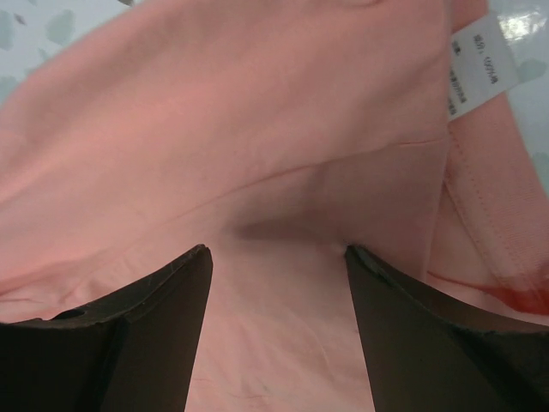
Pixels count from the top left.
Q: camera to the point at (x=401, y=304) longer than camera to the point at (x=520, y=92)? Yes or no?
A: No
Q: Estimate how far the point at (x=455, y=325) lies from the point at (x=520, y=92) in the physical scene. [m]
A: The distance is about 0.091 metres.
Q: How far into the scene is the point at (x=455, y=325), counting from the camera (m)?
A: Roughly 0.061 metres.
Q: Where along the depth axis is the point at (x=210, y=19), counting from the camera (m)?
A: Around 0.133 metres.
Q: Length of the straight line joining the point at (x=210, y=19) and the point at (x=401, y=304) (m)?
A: My estimate is 0.126 metres.
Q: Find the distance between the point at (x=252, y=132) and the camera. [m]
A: 0.145 metres or so.
